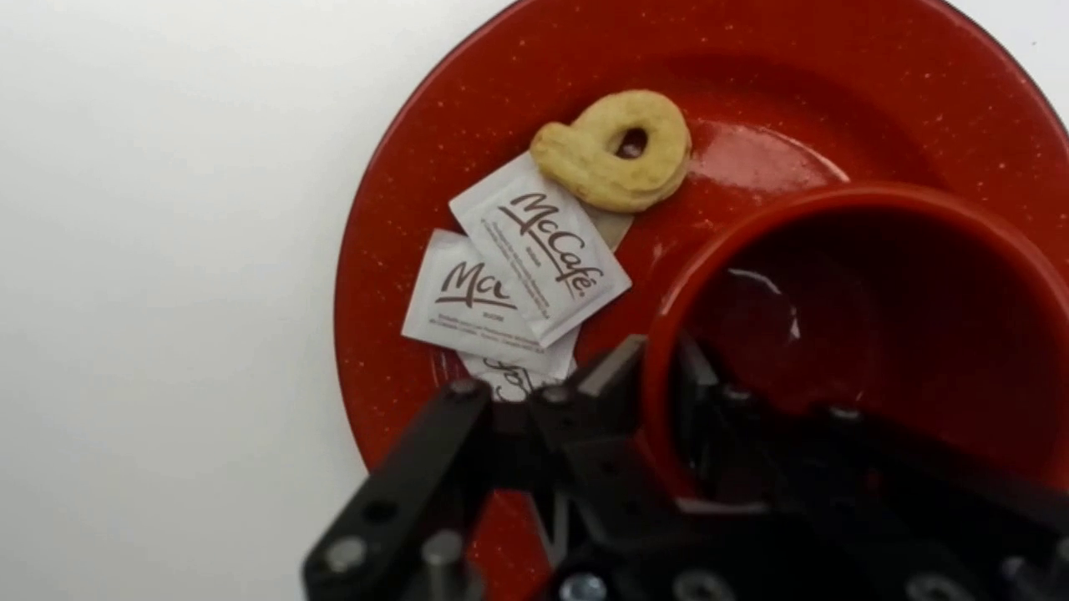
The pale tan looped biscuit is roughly 4.7 cm across.
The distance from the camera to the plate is 21.2 cm.
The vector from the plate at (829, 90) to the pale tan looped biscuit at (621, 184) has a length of 7.8 cm.
